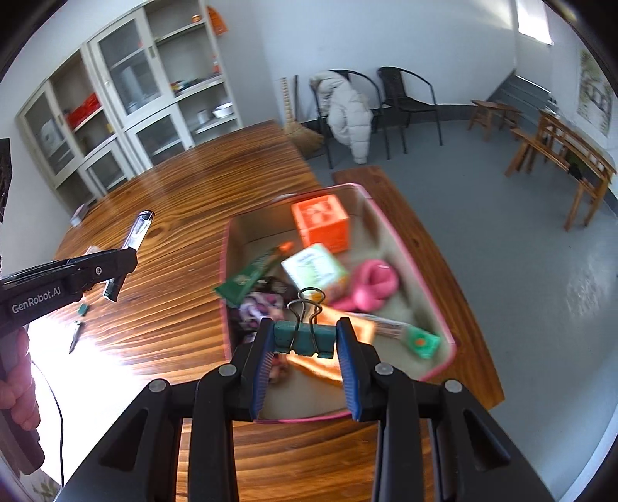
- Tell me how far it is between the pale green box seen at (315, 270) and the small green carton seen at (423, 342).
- ~12.6 centimeters.
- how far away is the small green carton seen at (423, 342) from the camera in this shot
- ~19.1 centimeters.
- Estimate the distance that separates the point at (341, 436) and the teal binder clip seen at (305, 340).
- ~13.8 centimeters.
